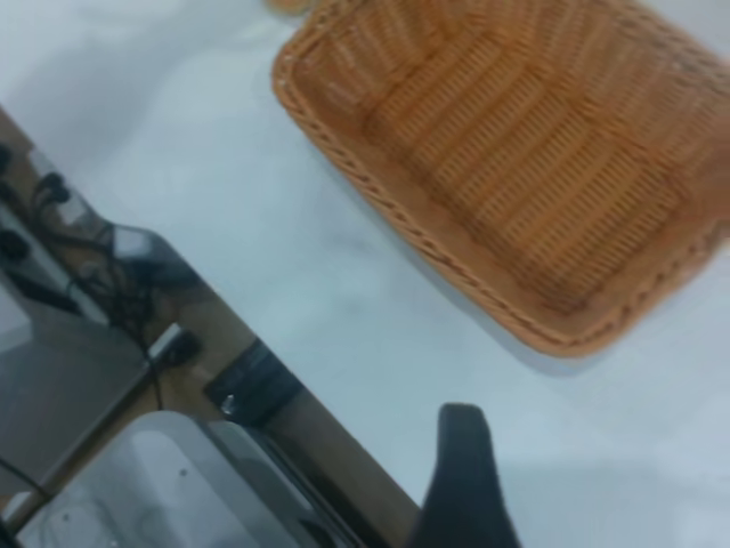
- Quick one: the surface at column 651, row 290 or the surface at column 187, row 123, which is farther out from the camera?
- the surface at column 187, row 123
- What depth does the camera see the basket near column 513, row 160 at? Round it. Say it as you would aloud.
- twenty inches
- Which is the closer of the two, the surface at column 298, row 361 or the surface at column 265, row 414?
- the surface at column 298, row 361
- the depth at the surface at column 660, row 354? Round it. Say it as you would aloud.
- eighteen inches
- Estimate, in the real 3D scene, the distance from the surface at column 651, row 290 to the basket near column 513, row 160. Round it. Say it as you would aloud.
- six inches
